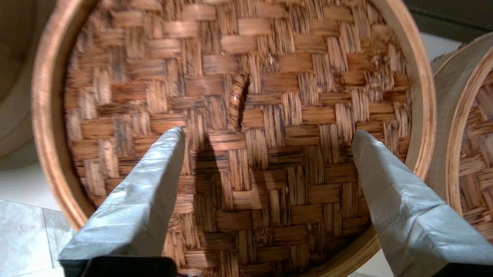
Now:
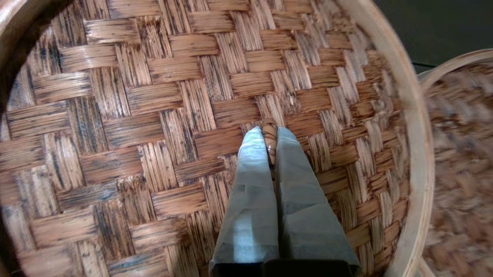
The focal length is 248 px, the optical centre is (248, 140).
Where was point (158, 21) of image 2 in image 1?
out of view
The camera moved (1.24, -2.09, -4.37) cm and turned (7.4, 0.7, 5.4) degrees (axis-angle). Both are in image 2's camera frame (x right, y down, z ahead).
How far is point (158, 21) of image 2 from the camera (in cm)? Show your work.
Match in image 1: out of view, so can't triangulate
Depth ≈ 15.5 cm
